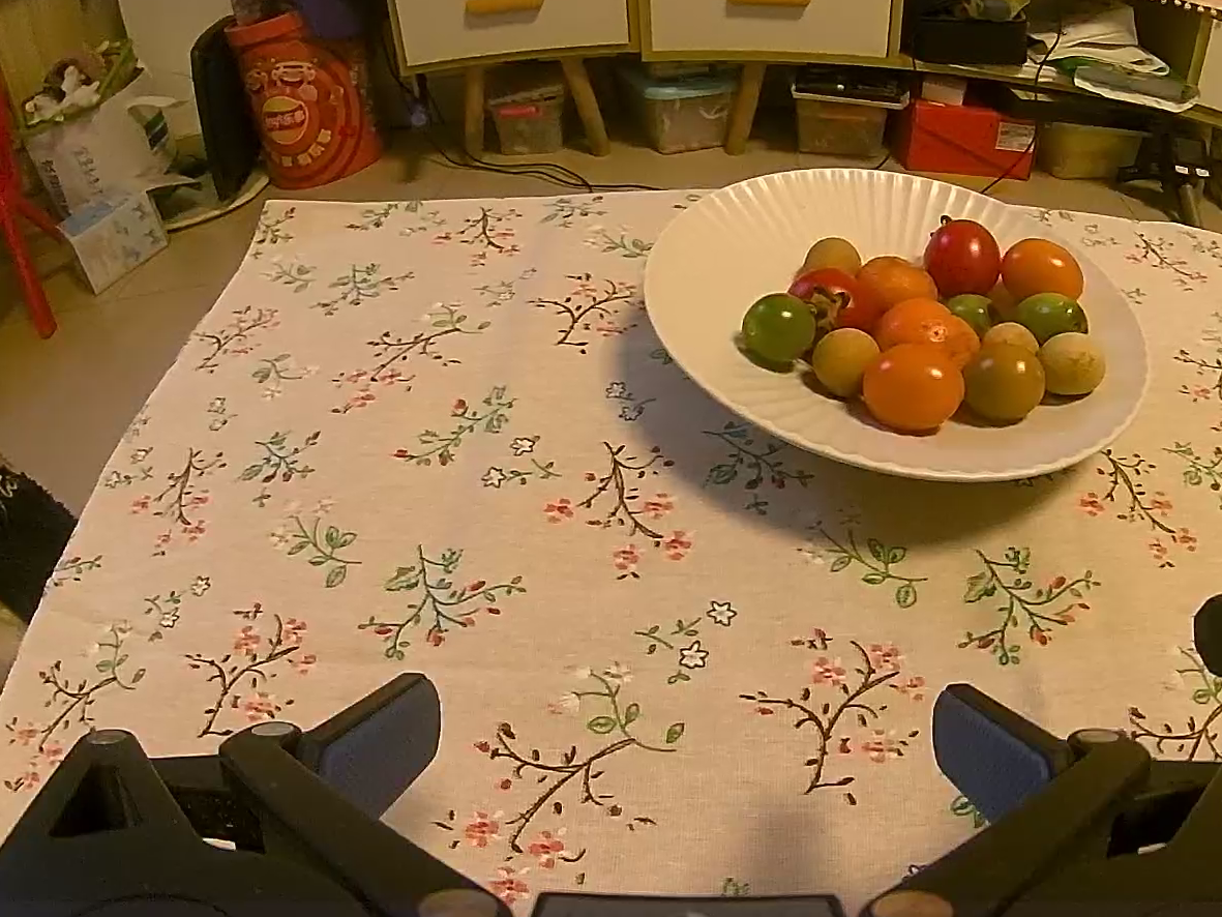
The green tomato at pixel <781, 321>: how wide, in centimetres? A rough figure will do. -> 3 centimetres
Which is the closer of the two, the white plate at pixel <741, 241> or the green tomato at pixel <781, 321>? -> the green tomato
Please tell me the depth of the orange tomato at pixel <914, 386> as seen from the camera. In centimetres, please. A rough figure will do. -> 26 centimetres
